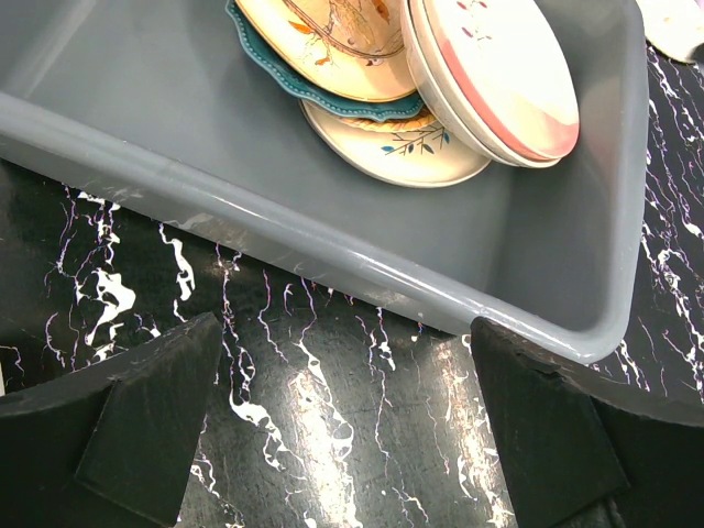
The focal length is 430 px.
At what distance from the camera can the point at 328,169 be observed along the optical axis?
41.4cm

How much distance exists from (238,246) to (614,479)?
0.302m

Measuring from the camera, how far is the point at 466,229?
0.440m

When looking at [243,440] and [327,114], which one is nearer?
[243,440]

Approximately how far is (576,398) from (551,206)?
35.0 cm

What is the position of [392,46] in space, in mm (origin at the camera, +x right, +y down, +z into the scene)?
(34, -196, 378)

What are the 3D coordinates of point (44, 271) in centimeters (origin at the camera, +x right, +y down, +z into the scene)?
(-23.3, 0.2, 31.9)

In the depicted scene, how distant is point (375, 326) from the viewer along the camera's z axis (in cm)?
39.1

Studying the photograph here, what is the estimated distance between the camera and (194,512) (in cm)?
30.9

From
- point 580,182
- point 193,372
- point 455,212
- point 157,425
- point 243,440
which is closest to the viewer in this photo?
point 157,425

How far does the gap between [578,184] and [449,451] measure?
0.856 feet

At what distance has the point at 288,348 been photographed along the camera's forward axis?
0.362 metres

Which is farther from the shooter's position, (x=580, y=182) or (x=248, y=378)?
(x=580, y=182)

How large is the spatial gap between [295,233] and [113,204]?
20.2 cm

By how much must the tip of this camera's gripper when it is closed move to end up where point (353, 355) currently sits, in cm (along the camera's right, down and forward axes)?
(0.2, 5.8, 22.8)

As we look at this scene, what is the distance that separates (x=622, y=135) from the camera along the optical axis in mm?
346

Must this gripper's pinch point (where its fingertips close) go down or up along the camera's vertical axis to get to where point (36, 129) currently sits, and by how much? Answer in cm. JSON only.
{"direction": "up", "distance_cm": 8.6}

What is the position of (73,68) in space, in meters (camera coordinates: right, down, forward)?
(-0.241, -0.171, 0.365)

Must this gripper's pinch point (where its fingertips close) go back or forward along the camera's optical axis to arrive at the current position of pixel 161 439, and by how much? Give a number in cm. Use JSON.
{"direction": "back", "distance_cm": 5.0}

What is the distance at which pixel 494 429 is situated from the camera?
124mm

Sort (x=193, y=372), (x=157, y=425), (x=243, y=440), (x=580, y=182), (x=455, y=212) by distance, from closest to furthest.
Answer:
(x=157, y=425) < (x=193, y=372) < (x=243, y=440) < (x=580, y=182) < (x=455, y=212)

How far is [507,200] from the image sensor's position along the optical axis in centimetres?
45.8

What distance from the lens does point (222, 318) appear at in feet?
1.152

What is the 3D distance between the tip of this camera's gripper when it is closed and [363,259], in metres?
0.096

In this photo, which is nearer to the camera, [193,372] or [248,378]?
[193,372]

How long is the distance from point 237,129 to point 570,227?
0.308m

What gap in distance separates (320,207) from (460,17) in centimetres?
19.1
